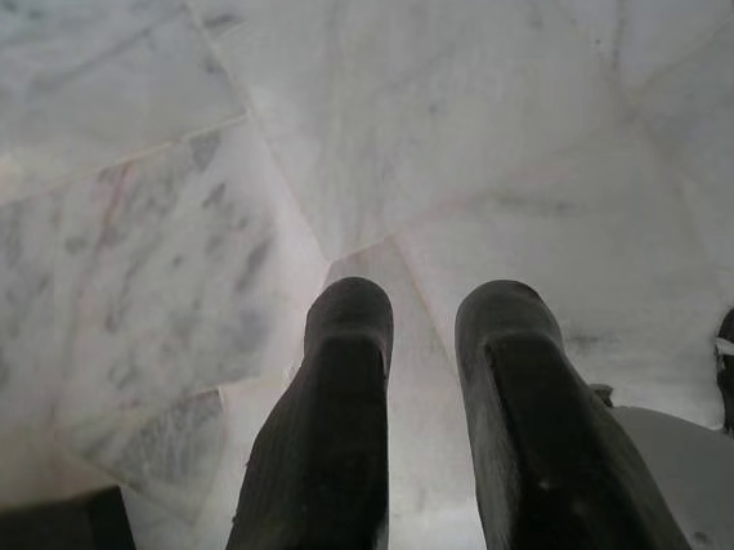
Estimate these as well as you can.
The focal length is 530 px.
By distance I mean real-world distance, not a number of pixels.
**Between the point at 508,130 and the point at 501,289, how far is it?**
Around 53.9 centimetres.

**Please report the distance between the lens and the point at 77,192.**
The depth is 69.3 centimetres.

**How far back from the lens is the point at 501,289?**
Roughly 10.2 centimetres from the viewpoint.

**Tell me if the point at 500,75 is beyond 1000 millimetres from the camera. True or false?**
false

